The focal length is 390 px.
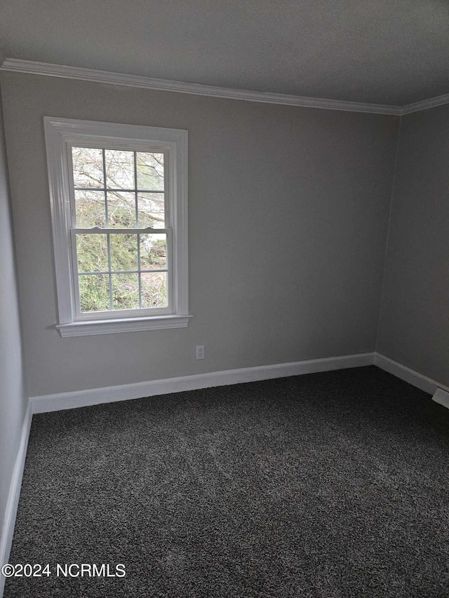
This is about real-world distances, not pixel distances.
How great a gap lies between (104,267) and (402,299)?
2.63 metres

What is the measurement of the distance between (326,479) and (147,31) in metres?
2.58

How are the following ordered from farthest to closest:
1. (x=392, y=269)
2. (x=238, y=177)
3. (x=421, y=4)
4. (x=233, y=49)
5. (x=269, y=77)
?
(x=392, y=269) > (x=238, y=177) > (x=269, y=77) > (x=233, y=49) > (x=421, y=4)

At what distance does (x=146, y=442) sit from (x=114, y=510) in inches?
24.0

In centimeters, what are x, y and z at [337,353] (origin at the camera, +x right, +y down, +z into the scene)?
(111, 53, 386)

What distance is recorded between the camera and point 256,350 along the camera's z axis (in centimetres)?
353

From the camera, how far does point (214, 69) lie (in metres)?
2.49

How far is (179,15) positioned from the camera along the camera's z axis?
70.2 inches

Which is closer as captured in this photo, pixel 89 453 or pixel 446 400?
pixel 89 453

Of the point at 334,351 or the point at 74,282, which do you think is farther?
the point at 334,351

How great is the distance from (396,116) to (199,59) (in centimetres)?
206

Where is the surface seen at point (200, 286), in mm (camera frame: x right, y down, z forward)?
(-192, -103, 3223)

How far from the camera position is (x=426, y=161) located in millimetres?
3293

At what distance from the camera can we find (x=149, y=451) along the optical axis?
2506 mm

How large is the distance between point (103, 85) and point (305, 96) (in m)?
1.52

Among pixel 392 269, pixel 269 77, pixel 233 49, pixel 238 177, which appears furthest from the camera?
pixel 392 269

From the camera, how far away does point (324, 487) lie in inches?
87.0

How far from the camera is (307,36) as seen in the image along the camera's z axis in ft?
6.52

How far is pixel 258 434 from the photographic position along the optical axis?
2.73 meters

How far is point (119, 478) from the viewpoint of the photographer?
88.8 inches

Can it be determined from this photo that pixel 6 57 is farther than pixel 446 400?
No

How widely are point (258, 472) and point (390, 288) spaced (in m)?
2.29

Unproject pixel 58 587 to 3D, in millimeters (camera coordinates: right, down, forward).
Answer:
(-674, 1172, 1604)
